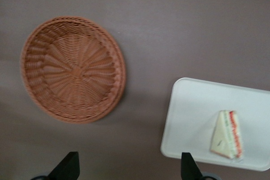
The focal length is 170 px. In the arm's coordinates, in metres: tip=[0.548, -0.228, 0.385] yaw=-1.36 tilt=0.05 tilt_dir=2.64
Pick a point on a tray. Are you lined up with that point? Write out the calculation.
Tray: at (192, 119)
Where the gripper would land: (143, 90)
Offset right in the image ≈ 0.155 m
Offset up in the image ≈ -0.094 m
Image right, in the arm's axes = (cos(yaw), sin(yaw)) = (cos(-1.36), sin(-1.36)) = (0.209, -0.978)
Image up, in the arm's axes = (-sin(yaw), cos(yaw)) = (0.978, 0.209)
Move = offset right * image right + offset up * image up = 0.155 * (0.209, -0.978) + (-0.094) * (0.978, 0.209) = (-0.060, -0.171) m
Goal = tip + move = (0.548, -0.228) + (-0.060, -0.171) = (0.488, -0.399) m
Length of the move = sqrt((-0.060)^2 + (-0.171)^2) = 0.181 m
Lined up (within 0.02 m)? 0.181 >= 0.02, so no
